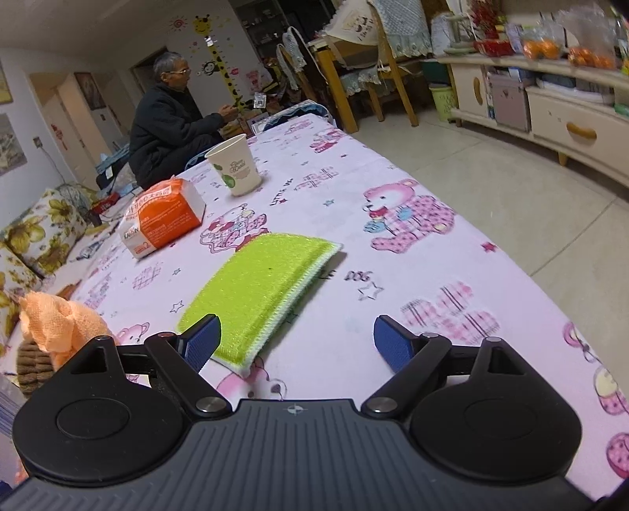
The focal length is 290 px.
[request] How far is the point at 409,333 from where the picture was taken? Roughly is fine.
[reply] 4 inches
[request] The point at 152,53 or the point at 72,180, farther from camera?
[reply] The point at 152,53
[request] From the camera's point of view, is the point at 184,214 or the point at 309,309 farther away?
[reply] The point at 184,214
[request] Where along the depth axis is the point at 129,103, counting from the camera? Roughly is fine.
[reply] 112 inches
